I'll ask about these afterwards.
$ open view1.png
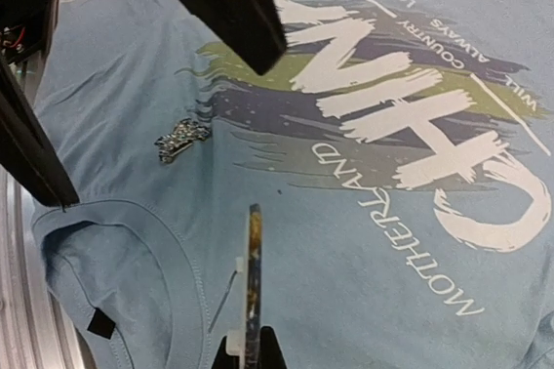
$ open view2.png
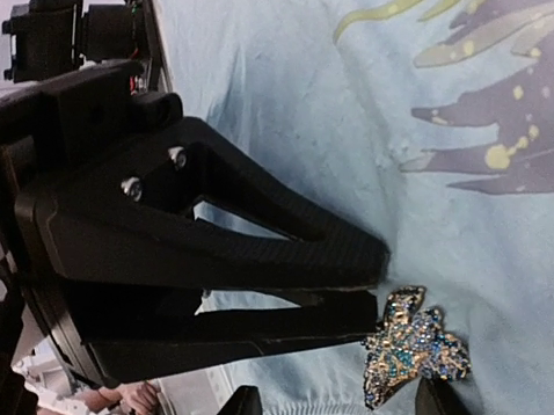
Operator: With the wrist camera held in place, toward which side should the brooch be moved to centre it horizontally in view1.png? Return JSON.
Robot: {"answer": "right"}
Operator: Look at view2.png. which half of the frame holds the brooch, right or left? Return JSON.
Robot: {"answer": "right"}
